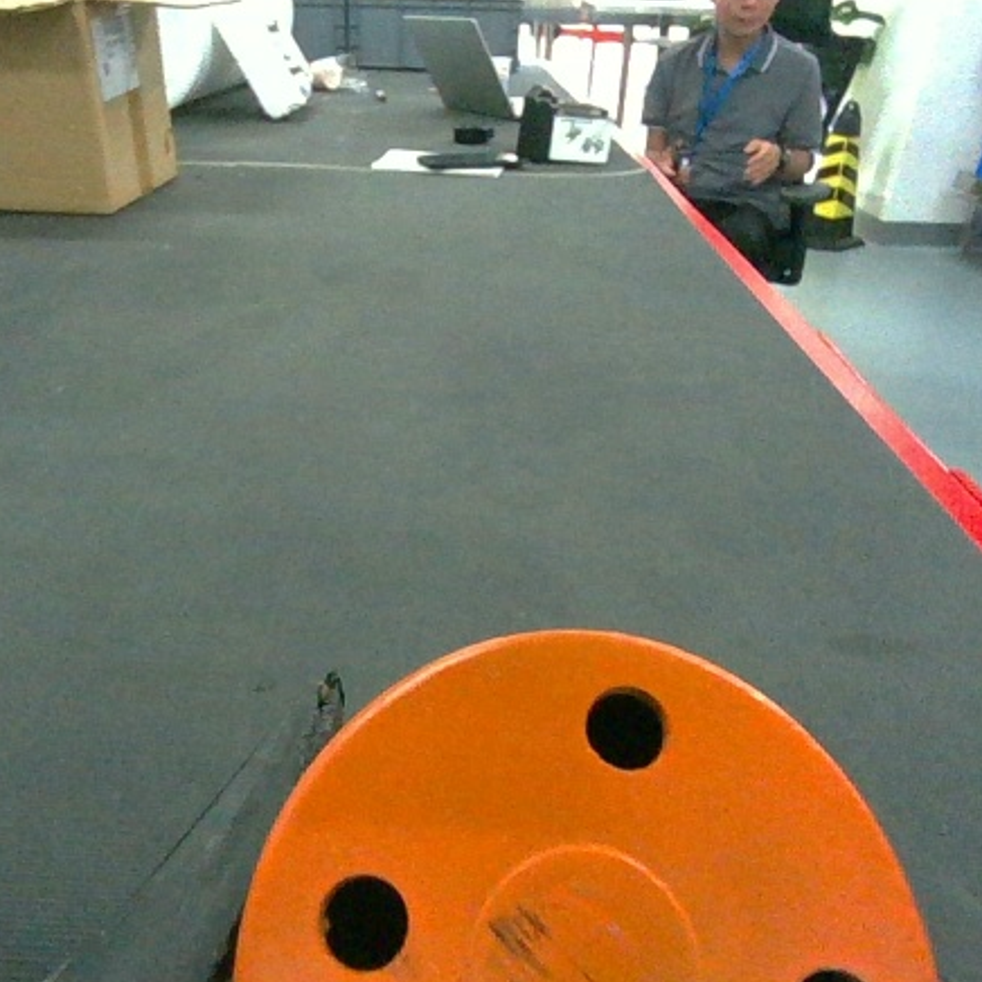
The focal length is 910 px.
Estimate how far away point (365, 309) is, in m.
0.890
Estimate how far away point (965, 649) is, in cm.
45.9
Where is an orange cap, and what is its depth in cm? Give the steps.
Location: (588, 845)
Opposite edges: (273, 827), (881, 827)
Span in pixels = 881 - 273 = 608 px
Physical span ≈ 4.3 cm
Distance = focal length · physical span / span in pixels = 910 · 4.3 / 608 = 6.4 cm
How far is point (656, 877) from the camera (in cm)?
6.5
